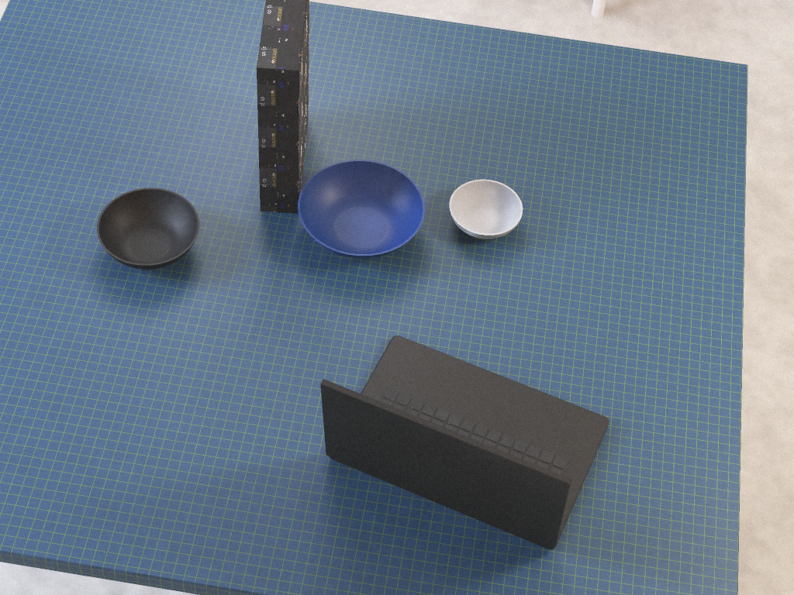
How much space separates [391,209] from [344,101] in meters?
0.24

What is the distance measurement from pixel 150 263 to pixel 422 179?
1.476ft

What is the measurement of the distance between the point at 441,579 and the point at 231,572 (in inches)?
10.43

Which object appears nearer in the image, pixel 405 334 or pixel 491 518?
pixel 491 518

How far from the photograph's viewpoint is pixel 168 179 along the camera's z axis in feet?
7.67

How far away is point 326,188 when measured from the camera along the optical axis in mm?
2308

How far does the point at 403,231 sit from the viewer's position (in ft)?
7.47

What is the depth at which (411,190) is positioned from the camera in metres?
2.29

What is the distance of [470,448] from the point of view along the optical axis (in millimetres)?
1842

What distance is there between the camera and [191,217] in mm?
2250

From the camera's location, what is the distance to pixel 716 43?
351.1 centimetres

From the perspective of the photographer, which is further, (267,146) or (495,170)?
(495,170)

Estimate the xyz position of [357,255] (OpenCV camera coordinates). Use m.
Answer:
(-0.057, -0.060, 2.201)

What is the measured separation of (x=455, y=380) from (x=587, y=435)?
195mm

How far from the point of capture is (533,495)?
1.87 meters

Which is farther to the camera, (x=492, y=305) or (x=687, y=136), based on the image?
(x=687, y=136)

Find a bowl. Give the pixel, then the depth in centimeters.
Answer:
(485,208), 232.9 centimeters

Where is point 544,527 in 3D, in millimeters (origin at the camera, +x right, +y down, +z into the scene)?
(185, 289, 1934)
